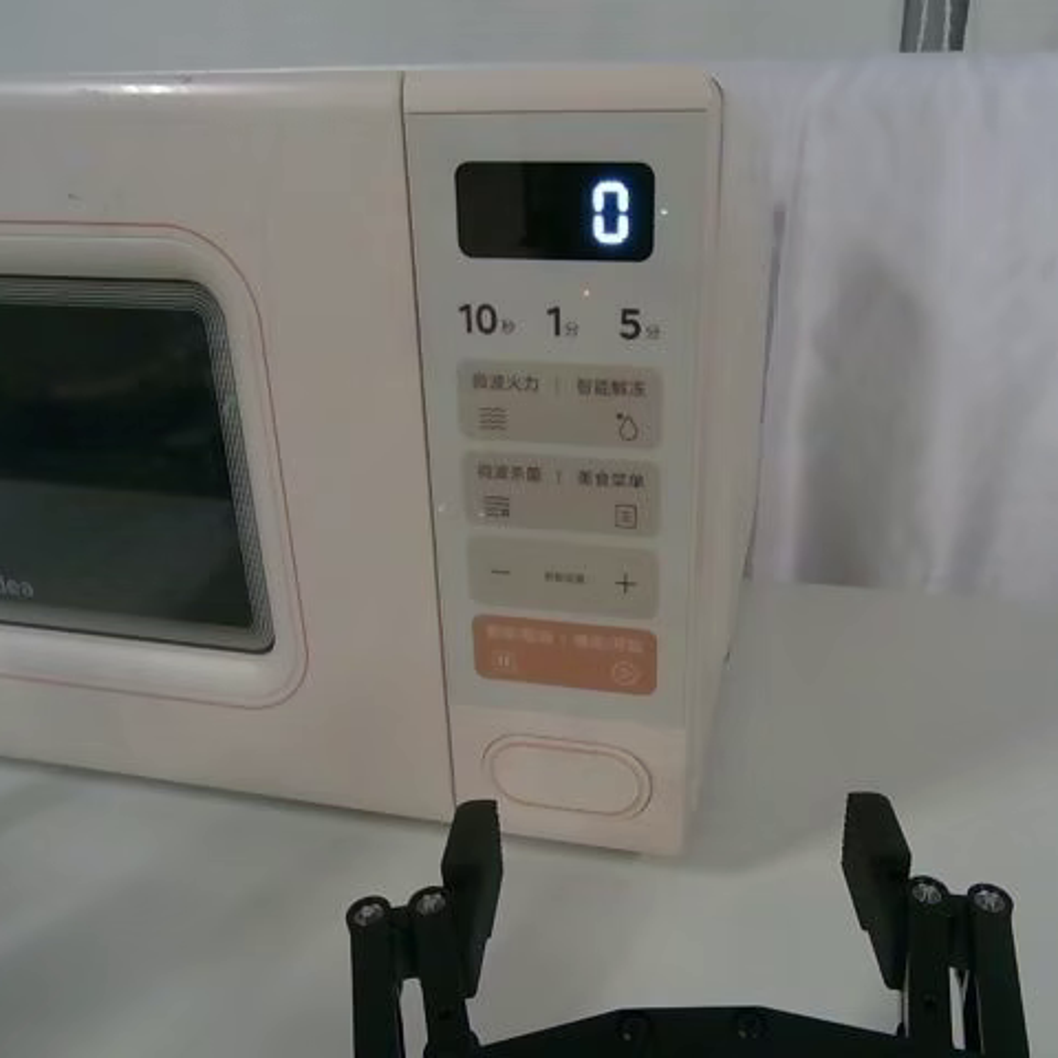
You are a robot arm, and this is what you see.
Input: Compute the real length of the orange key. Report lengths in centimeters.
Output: 5.8cm
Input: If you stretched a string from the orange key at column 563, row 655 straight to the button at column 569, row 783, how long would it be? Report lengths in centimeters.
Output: 4.9cm
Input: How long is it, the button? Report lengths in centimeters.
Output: 5.7cm
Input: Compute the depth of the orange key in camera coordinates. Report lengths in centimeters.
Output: 27.2cm
